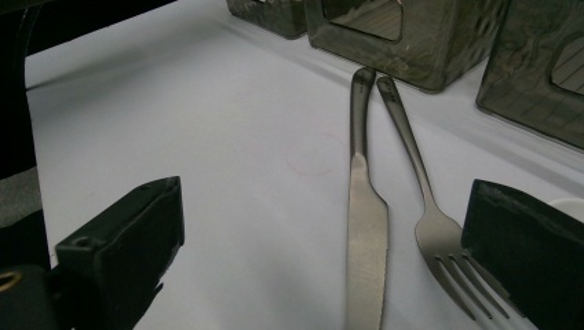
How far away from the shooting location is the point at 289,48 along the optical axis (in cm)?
31.2

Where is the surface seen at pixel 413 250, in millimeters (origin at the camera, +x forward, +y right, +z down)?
(144, 59, 42)

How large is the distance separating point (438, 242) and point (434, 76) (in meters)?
0.125

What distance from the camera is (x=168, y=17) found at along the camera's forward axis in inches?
18.08

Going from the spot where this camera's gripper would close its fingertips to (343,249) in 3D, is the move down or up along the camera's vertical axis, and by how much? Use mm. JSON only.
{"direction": "down", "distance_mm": 36}

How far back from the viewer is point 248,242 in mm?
164

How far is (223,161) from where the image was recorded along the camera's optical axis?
21.3cm

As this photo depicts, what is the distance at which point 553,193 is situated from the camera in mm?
150

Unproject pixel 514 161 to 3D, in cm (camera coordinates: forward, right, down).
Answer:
(16.8, 12.6, -0.2)

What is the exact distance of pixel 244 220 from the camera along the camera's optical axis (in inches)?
6.86

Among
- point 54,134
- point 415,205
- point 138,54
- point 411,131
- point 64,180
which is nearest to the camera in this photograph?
point 415,205

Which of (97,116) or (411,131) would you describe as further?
(97,116)

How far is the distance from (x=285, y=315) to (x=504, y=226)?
0.098 m

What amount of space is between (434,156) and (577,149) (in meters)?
0.074

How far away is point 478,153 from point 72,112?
0.362 meters

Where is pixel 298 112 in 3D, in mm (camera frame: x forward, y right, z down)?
(235, 5, -42)

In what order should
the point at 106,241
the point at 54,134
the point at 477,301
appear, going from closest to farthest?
the point at 106,241 → the point at 477,301 → the point at 54,134

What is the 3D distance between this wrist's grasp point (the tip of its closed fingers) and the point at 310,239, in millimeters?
56

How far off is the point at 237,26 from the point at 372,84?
0.224 metres

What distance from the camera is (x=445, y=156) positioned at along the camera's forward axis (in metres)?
0.179

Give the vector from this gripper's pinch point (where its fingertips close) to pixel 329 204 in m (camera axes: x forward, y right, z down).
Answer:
(0.059, 0.013, 0.016)

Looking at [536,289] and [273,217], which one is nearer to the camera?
[536,289]

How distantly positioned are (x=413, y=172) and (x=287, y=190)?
0.076m

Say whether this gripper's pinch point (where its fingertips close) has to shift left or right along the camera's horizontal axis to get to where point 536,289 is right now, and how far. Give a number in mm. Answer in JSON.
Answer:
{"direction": "right", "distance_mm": 45}

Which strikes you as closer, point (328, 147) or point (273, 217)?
point (273, 217)

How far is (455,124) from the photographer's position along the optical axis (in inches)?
7.69

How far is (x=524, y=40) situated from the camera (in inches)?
6.26
